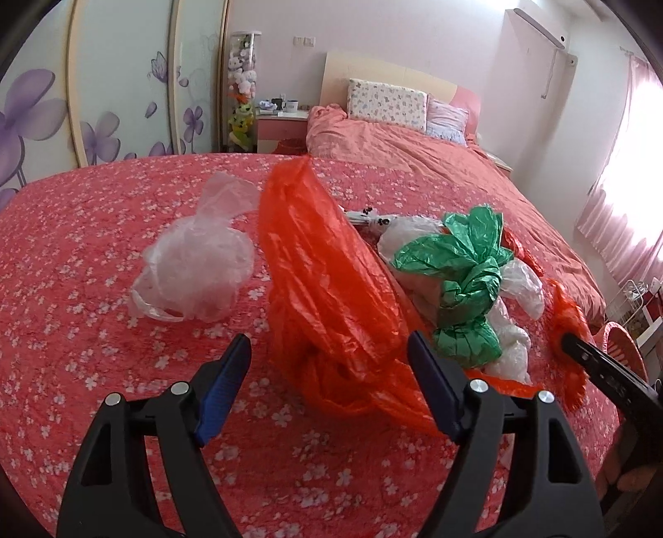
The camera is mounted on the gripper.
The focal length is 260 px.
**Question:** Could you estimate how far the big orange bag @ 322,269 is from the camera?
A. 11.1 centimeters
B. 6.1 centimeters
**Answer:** A.

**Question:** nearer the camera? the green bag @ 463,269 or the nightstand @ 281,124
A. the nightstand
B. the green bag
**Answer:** B.

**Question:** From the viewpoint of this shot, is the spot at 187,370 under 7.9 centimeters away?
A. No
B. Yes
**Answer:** A.

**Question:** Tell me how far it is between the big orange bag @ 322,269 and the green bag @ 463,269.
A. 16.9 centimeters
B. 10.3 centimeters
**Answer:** B.

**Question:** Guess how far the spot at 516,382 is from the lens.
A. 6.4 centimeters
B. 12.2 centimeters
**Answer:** B.

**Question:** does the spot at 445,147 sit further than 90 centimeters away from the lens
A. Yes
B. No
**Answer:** A.

